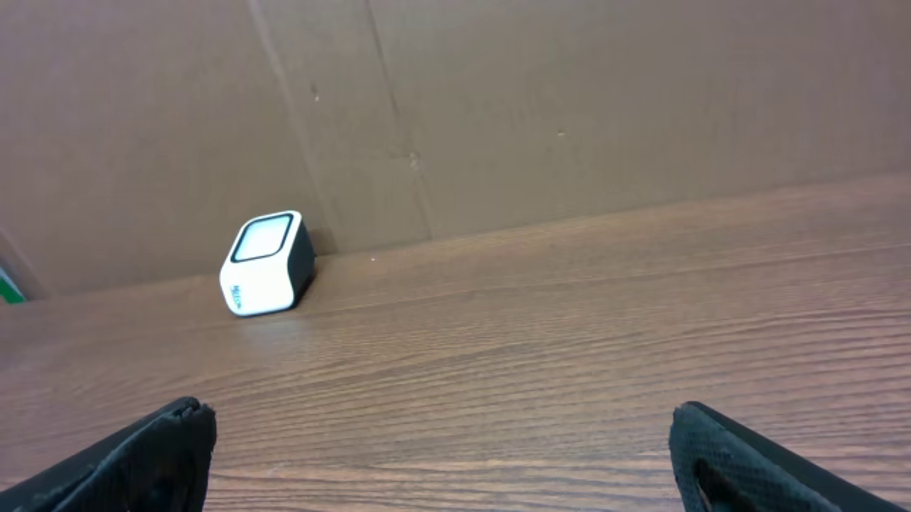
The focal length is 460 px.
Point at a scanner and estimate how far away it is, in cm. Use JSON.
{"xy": [268, 263], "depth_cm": 54.8}
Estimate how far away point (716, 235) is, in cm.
49.0
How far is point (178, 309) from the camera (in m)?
0.647
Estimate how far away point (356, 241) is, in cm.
68.4
